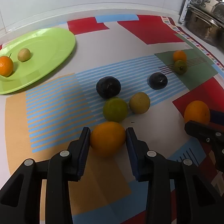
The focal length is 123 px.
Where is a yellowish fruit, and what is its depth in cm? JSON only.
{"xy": [139, 103], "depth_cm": 13.6}
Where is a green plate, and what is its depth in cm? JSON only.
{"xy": [45, 47], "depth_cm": 22.1}
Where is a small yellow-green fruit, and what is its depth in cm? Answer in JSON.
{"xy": [23, 54], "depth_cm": 18.1}
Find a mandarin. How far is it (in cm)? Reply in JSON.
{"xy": [4, 66], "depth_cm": 14.9}
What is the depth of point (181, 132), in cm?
13.7
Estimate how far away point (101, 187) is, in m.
0.098
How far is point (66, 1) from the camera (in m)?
0.250
